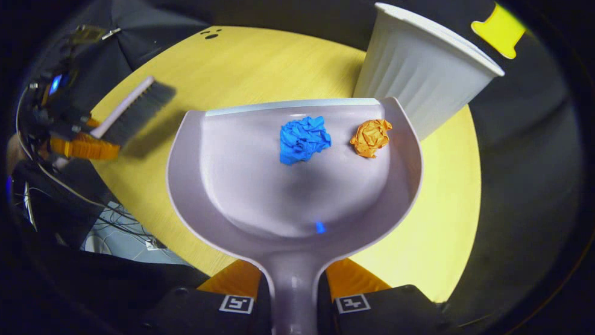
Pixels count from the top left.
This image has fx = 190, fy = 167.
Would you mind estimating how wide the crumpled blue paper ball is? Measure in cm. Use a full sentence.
A grasp on the crumpled blue paper ball requires a jaw opening of about 4.4 cm.
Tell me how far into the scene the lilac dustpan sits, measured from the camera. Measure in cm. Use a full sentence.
The lilac dustpan sits 16.4 cm from the camera.
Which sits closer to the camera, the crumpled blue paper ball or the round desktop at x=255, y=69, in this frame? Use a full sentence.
Out of the crumpled blue paper ball and the round desktop, closest to the camera is the crumpled blue paper ball.
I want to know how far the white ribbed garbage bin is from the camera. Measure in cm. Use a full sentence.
In camera coordinates, the white ribbed garbage bin has a depth of 14.6 cm.
